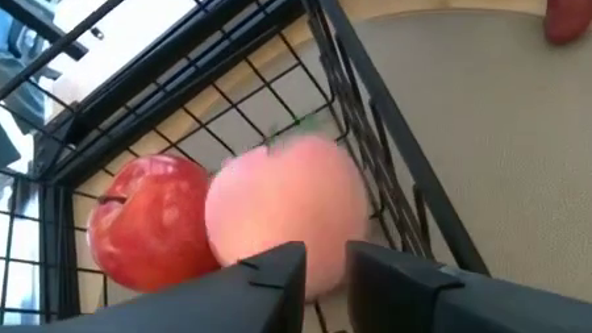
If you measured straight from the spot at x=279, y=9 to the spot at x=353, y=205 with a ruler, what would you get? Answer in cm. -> That's roughly 20.2 cm.
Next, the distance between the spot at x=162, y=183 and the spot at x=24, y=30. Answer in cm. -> Roughly 200.9 cm.
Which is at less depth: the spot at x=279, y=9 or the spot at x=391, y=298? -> The spot at x=391, y=298 is the nearer one.
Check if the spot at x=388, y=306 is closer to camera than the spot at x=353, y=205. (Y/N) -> Y
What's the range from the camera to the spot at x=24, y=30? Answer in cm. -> Depth: 181.1 cm.
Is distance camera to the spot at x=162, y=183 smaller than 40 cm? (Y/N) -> Y
